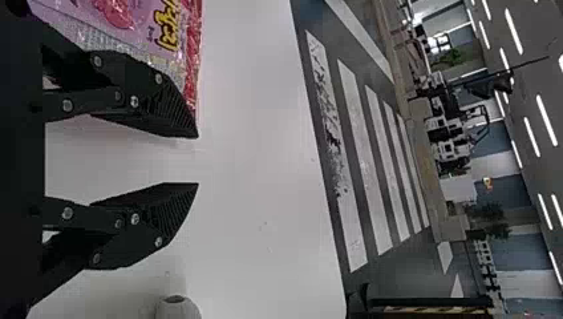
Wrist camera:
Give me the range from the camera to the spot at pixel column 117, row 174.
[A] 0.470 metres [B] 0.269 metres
B

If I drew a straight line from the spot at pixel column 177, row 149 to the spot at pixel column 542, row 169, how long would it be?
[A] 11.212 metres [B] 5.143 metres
A

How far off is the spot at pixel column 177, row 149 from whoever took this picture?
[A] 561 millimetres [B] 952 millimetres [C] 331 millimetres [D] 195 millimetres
C

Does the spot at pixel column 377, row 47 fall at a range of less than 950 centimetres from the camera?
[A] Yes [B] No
A

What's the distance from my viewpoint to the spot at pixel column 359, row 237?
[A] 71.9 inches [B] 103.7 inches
B

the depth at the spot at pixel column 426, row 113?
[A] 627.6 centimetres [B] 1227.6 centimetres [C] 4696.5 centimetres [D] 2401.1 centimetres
A

